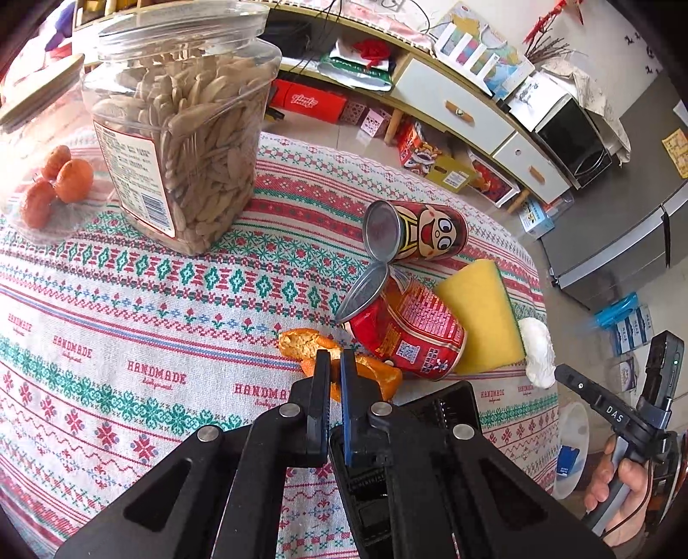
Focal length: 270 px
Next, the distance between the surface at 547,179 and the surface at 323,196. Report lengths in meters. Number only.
1.224
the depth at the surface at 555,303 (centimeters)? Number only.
102.6
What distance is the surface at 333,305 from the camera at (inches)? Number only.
7.5
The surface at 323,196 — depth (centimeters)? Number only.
22.2
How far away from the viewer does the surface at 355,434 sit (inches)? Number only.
2.7
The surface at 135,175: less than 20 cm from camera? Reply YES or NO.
YES.
